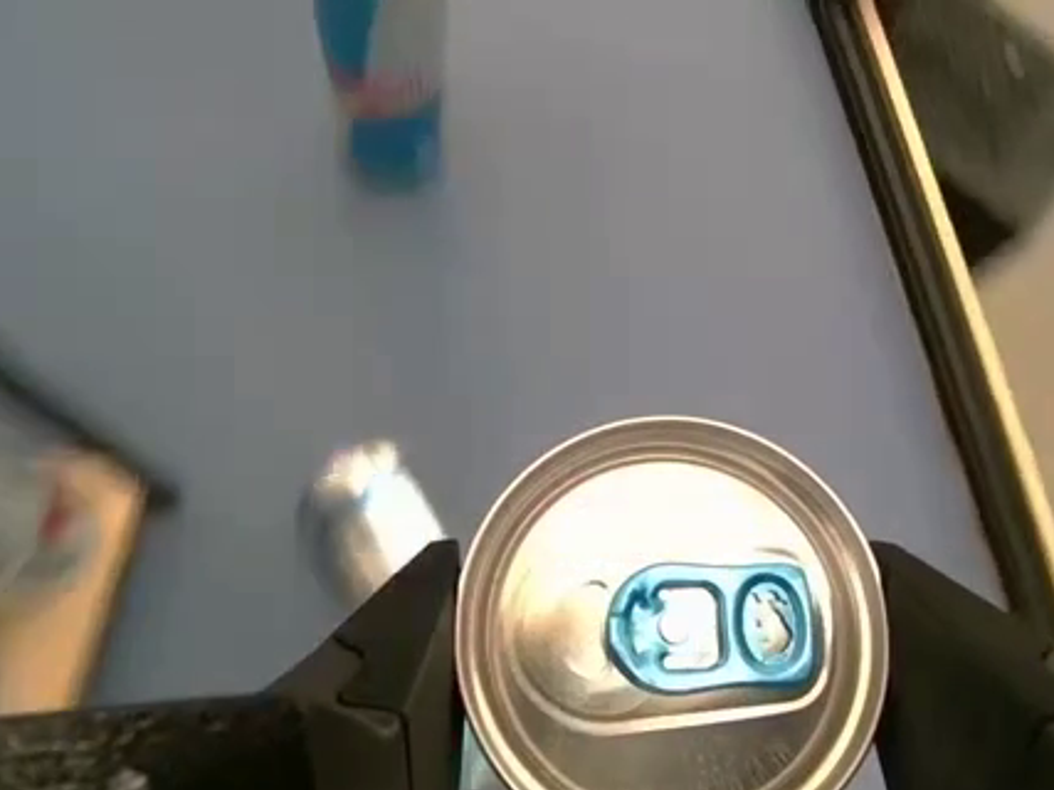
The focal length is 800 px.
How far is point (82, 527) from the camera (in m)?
0.288
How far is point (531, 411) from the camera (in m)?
0.394
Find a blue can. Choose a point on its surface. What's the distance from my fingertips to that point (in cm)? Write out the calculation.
Where the fingertips would meet: pixel (681, 581), depth ≈ 10.9 cm
Blue can: pixel (383, 35), depth ≈ 30.3 cm
Forward = object depth - fingertip depth = 30.3 - 10.9 = 19.4 cm
Right of the fingertips ≈ -9.5 cm
Down from the fingertips ≈ -17.6 cm
Total distance = √(forward² + right² + down²) = √(19.4² + (-9.5)² + (-17.6)²) = 27.9 cm
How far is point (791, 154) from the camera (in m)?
0.466
